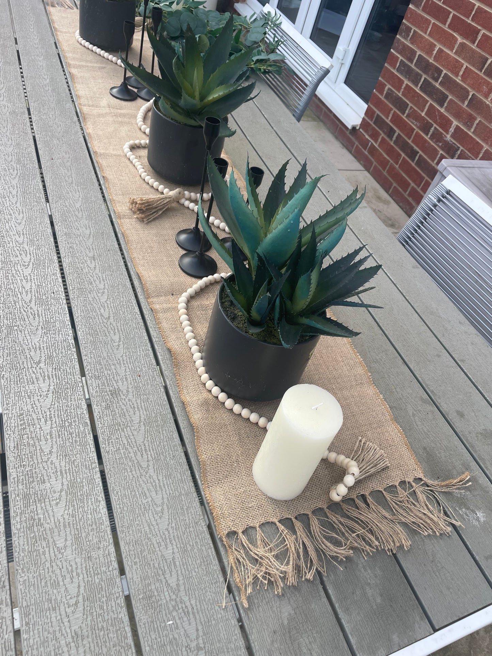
> Distance from camera to the white pillar candle: does it exceed 400 mm? (yes/no)
yes
> Distance from camera to the black plant pot at pixel (250, 360): does it exceed 600 mm? (yes/no)
yes
> Distance from camera to the point at (37, 420): does it exceed 1000 mm? (yes/no)
no
